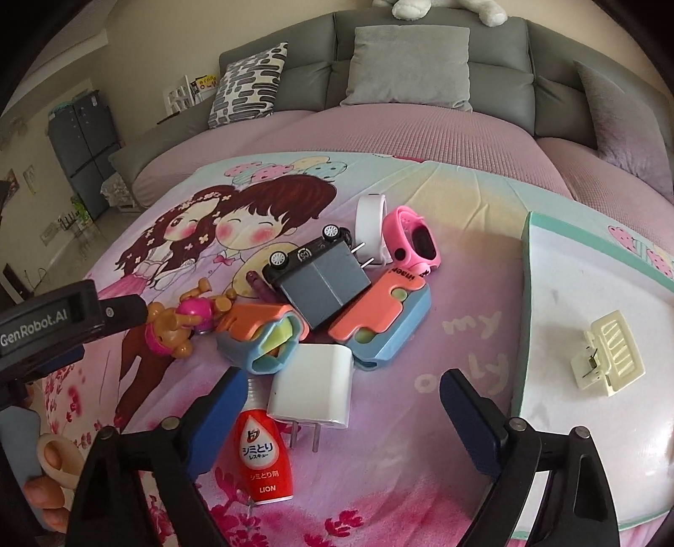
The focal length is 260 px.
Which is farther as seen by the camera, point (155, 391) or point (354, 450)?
point (155, 391)

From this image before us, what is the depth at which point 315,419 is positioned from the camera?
0.11 meters

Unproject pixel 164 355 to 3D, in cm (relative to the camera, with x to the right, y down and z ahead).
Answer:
(-14.4, 4.8, 17.2)

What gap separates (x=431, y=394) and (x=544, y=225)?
17.4 cm

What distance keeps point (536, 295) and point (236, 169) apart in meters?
0.46

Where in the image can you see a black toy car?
(307, 250)

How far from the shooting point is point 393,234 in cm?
16.6

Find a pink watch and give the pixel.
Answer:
[415, 244]

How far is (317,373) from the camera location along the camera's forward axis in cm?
12.7

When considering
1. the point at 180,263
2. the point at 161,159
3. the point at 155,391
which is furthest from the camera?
the point at 161,159

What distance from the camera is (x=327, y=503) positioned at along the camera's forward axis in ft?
0.33

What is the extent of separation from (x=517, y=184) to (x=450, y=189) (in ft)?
0.37

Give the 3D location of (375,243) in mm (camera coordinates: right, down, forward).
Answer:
(23, -37, 176)

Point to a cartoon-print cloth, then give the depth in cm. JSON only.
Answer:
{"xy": [472, 219], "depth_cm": 21.7}

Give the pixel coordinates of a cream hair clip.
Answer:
(608,360)

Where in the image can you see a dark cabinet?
[84,139]

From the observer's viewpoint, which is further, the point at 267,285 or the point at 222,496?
the point at 267,285

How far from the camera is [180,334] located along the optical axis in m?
0.16

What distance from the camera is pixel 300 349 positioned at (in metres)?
0.14

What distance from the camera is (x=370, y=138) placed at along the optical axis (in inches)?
16.22

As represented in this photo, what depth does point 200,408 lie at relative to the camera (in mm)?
75

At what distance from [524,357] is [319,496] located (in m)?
0.13
